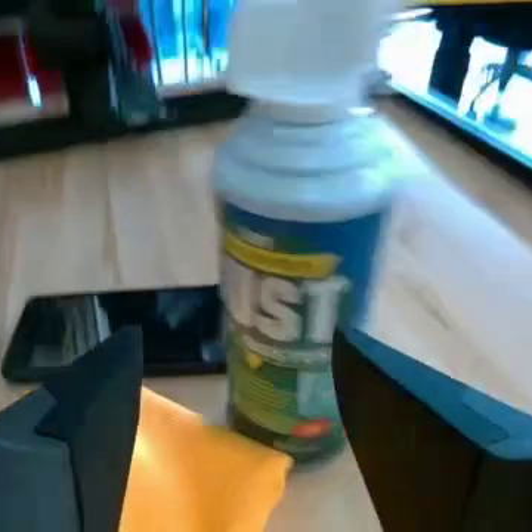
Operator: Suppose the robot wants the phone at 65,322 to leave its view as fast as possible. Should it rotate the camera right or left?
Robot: right
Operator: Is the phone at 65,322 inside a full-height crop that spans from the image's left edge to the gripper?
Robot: yes
